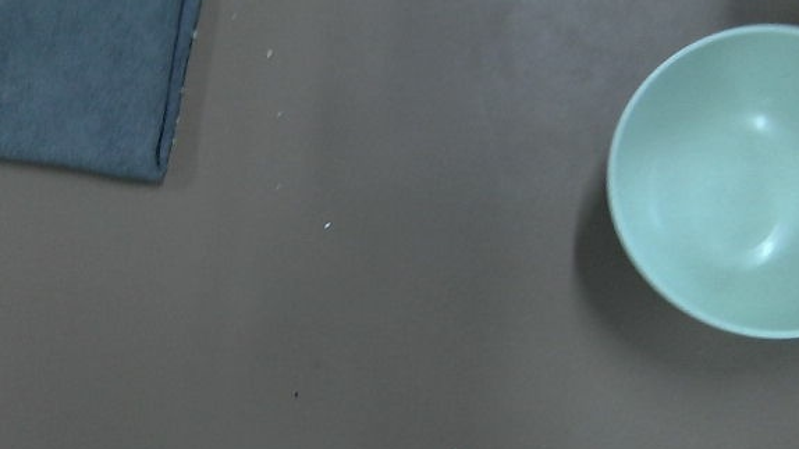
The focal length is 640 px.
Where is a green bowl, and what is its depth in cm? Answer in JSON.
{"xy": [745, 161], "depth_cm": 31.4}
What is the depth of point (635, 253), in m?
0.270
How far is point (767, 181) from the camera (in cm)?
31.3
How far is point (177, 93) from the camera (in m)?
0.355
